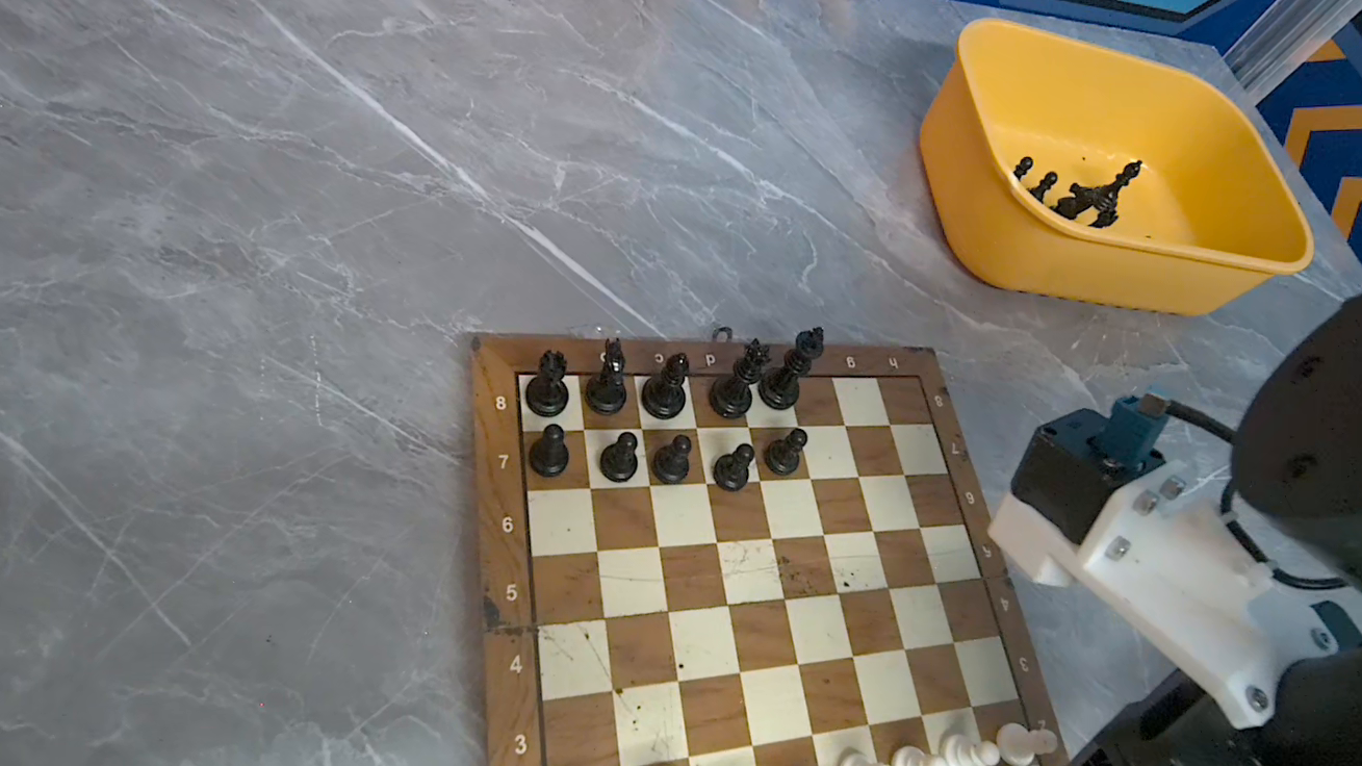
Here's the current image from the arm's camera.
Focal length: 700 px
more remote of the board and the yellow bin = the yellow bin
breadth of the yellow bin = 26.0 cm
